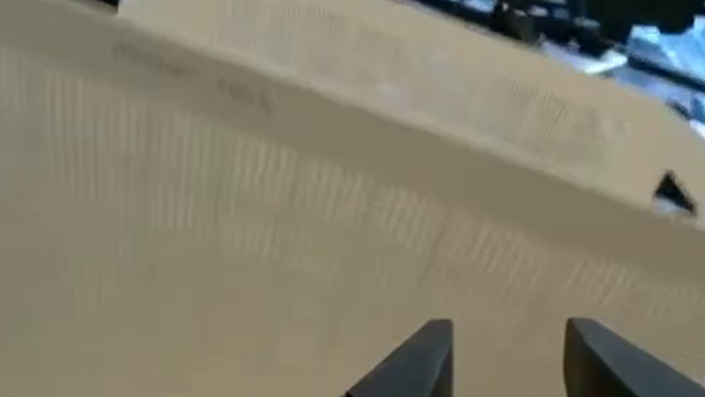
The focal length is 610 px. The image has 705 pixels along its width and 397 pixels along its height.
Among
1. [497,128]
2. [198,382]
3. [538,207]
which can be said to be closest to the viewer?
[538,207]

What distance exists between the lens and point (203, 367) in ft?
0.803

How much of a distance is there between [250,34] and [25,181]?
28.0cm

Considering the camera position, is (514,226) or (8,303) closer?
(514,226)

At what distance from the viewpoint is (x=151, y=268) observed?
23.1 centimetres

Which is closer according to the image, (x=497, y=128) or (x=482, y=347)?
(x=482, y=347)

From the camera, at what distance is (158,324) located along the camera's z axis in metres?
0.242

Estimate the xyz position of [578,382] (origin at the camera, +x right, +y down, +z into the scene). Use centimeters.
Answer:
(3.5, 2.9, 8.9)

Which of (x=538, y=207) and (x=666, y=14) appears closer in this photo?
(x=538, y=207)

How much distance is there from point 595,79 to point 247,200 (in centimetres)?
31.6

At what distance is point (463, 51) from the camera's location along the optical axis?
45.3 centimetres

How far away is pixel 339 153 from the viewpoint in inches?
7.45

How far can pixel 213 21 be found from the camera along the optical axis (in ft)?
1.570

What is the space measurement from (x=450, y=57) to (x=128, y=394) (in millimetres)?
316

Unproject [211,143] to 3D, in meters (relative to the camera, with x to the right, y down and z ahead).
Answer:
(-0.043, -0.017, 0.201)

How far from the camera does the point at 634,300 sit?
0.588ft

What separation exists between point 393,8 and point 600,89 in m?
0.163

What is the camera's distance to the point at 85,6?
195mm

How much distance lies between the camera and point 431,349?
3.50 inches

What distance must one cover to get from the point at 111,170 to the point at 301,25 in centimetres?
28.7

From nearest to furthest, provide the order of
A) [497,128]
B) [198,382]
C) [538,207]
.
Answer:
[538,207]
[198,382]
[497,128]

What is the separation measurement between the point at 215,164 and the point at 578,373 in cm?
14.3

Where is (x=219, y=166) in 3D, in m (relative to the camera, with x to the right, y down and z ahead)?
(-0.042, -0.010, 0.204)
